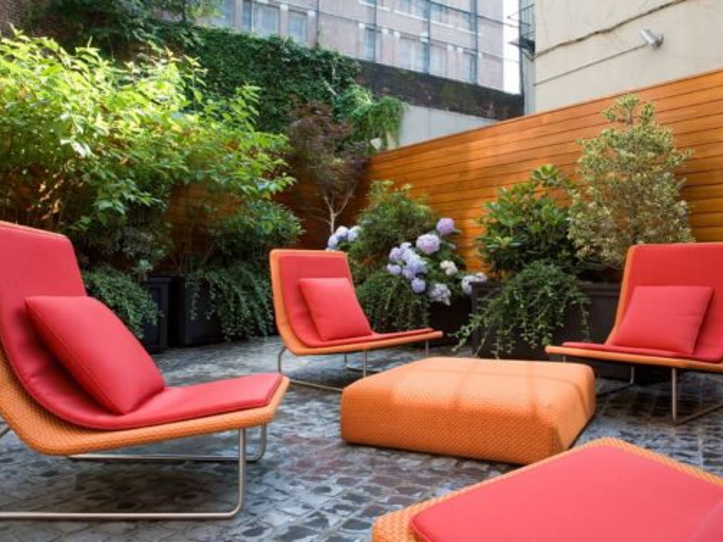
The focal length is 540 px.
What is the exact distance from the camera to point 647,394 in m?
3.38

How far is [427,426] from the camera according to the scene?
89.5 inches

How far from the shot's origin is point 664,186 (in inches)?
147

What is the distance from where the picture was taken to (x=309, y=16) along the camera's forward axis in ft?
45.9

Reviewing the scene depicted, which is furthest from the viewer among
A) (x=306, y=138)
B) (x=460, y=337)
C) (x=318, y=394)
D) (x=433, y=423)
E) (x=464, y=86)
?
(x=464, y=86)

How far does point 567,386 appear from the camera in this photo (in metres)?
2.35

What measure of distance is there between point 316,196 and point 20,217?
12.3 ft

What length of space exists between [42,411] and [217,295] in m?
3.99

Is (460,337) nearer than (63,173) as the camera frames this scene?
No

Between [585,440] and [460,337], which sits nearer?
[585,440]

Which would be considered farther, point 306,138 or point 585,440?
point 306,138

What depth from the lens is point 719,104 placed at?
3994 mm

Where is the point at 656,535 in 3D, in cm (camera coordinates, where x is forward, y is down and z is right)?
(91, 45, 51)

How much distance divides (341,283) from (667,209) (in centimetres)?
242

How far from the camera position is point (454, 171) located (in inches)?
243

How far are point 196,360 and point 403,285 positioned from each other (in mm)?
2008

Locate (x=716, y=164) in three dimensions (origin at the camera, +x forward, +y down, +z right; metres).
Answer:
(4.00, -0.81, 2.70)

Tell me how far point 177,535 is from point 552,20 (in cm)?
989

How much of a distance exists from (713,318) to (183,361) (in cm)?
402

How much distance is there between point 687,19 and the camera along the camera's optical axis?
23.3 ft

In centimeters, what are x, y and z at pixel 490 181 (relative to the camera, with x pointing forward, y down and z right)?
(574, -95, 138)

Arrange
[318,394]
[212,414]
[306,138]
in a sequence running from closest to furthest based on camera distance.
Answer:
1. [212,414]
2. [318,394]
3. [306,138]

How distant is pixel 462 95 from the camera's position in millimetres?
13411
